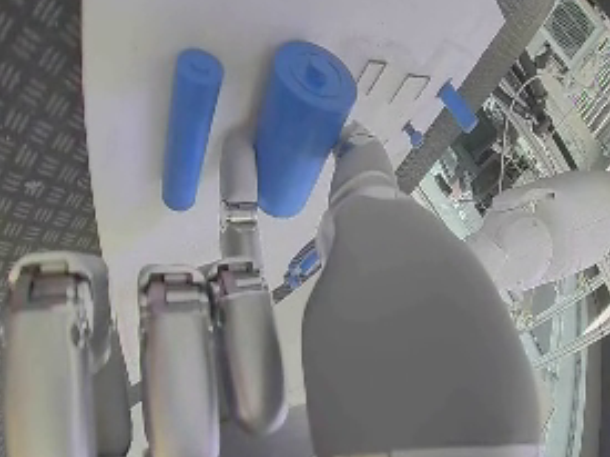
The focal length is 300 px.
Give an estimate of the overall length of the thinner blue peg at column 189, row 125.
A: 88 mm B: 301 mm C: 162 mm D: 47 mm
D
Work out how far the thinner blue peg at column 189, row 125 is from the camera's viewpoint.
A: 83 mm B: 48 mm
A
